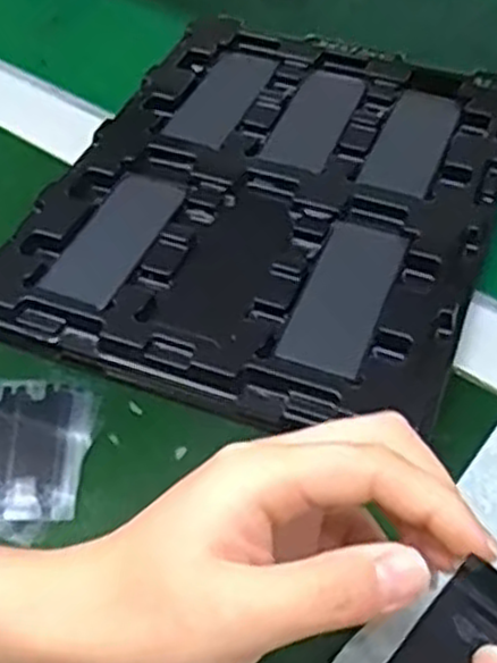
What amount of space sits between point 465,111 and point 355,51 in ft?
0.280

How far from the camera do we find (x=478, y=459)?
35.5cm

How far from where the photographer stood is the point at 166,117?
1.573 feet

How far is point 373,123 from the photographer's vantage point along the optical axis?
0.479 metres

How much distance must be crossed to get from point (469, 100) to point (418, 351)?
198 mm

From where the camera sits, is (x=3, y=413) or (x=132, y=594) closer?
(x=132, y=594)

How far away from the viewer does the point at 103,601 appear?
0.779ft

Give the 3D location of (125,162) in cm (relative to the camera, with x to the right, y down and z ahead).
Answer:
(-6.7, -9.2, 45.3)

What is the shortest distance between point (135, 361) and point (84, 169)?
0.131 m

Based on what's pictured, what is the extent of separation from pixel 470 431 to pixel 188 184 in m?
0.189

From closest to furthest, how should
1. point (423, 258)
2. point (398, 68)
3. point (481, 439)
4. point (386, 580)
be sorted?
point (386, 580)
point (481, 439)
point (423, 258)
point (398, 68)

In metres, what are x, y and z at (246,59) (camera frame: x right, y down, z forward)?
(-0.001, -0.171, 0.519)

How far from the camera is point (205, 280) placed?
1.298ft

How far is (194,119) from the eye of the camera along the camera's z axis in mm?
476

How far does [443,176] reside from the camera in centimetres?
43.9

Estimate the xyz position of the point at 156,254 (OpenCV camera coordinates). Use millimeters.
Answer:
(-45, -37, 408)

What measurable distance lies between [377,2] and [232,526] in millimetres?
475

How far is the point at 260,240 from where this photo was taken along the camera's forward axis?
41.3 cm

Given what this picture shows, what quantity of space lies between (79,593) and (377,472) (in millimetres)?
90

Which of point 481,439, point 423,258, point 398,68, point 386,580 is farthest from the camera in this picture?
point 398,68

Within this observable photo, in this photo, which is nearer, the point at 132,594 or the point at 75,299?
the point at 132,594

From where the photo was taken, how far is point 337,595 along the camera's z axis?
21.8 centimetres

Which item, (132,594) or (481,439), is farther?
(481,439)
